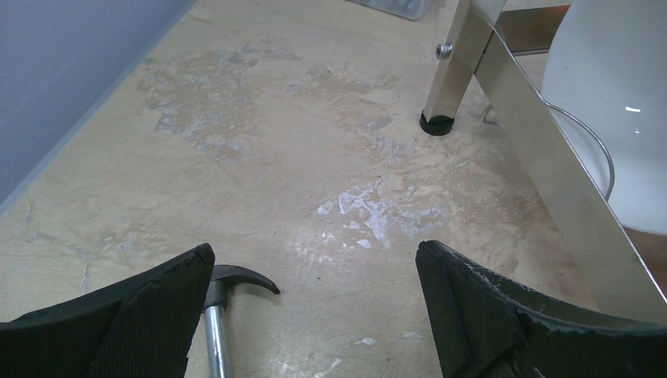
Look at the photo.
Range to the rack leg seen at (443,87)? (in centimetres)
Around 20.6 cm

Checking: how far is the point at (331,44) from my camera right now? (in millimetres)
Around 286 mm

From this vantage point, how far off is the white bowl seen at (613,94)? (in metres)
Around 0.166 m

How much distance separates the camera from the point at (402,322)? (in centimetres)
Around 17.4 cm

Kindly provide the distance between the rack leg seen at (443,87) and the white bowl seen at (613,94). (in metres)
Around 0.085 m

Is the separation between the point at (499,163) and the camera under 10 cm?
No

